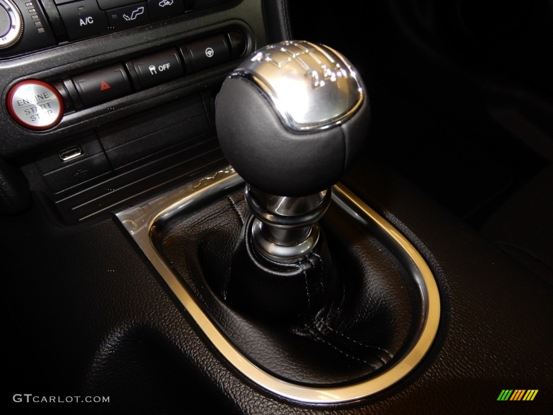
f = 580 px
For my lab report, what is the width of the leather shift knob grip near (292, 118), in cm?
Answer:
Roughly 5.3 cm.
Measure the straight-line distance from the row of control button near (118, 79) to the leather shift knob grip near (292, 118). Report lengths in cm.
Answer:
Roughly 12.4 cm.
